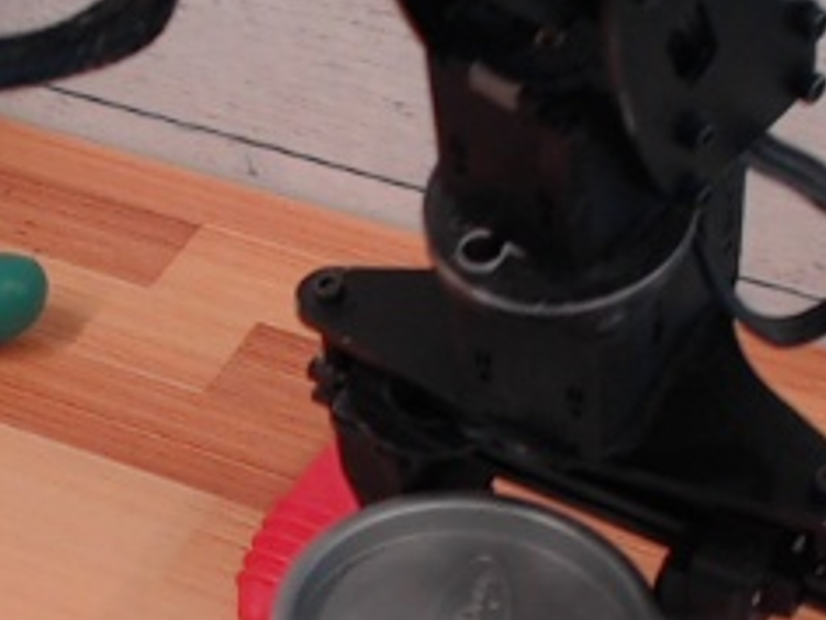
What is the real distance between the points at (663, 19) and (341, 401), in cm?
12.5
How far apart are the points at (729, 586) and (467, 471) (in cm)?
7.5
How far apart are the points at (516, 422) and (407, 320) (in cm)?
2.9
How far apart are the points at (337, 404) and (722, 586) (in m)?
0.074
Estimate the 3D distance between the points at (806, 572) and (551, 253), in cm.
7.9
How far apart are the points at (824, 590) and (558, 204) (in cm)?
9.2
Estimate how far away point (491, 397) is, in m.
0.344
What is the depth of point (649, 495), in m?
0.355
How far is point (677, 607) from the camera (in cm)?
35.7
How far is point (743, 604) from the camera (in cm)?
34.4
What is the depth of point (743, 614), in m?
0.347
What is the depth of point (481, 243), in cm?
30.9
